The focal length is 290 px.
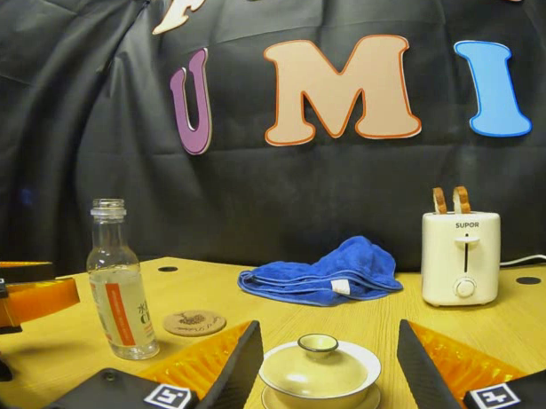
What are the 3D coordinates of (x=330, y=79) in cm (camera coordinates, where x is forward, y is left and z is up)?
(64.5, -13.1, 35.8)

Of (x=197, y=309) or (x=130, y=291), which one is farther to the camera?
(x=197, y=309)

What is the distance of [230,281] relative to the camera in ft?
2.11

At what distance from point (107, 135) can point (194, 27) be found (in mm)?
498

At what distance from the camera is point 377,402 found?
0.17 meters

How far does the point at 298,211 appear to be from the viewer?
729 mm

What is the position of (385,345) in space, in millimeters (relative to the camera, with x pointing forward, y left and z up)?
(303, -134, -208)

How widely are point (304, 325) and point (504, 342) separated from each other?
11.30 inches

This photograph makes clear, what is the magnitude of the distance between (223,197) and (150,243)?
0.30 m

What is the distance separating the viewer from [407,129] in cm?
60.1

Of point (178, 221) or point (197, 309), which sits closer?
point (197, 309)

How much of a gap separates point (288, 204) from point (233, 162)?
0.20 meters

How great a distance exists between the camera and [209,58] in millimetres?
772

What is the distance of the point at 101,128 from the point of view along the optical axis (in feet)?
2.76

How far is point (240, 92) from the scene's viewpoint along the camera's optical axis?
0.73 metres

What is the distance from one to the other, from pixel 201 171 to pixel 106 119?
448 mm

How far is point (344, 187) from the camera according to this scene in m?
0.68

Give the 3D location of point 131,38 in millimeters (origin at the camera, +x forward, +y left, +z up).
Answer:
(784, 563, 663)

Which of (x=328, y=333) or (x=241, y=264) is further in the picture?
(x=241, y=264)

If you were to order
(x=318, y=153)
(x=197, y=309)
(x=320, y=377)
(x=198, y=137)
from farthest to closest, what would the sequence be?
(x=198, y=137)
(x=318, y=153)
(x=197, y=309)
(x=320, y=377)

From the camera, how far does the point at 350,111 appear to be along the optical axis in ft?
2.11

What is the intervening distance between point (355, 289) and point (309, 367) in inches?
14.76

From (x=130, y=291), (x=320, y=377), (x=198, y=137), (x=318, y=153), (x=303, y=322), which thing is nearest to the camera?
(x=320, y=377)
